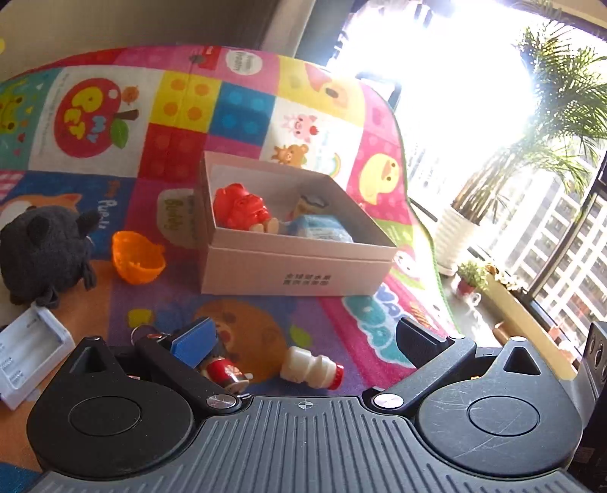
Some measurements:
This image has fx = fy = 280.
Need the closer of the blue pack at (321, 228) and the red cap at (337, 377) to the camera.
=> the red cap
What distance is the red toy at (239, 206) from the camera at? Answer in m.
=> 0.295 m
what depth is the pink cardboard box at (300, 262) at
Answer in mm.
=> 251 mm
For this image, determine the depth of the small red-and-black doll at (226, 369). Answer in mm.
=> 154 mm
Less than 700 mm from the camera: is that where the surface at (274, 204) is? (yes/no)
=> yes
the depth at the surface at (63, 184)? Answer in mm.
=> 278 mm
